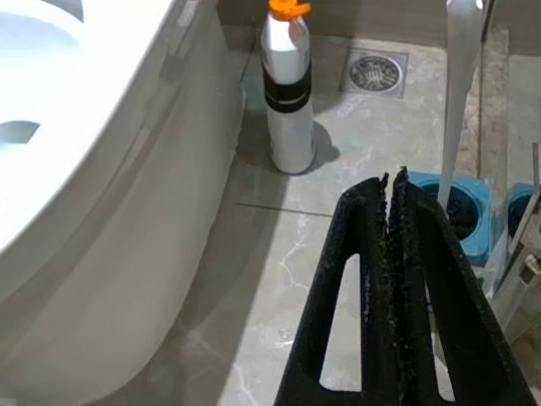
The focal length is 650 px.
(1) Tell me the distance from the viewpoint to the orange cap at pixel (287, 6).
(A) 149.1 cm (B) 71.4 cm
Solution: B
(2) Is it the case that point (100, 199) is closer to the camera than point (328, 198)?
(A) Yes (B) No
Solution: A
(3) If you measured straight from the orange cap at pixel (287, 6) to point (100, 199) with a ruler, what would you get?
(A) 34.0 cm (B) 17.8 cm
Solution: A
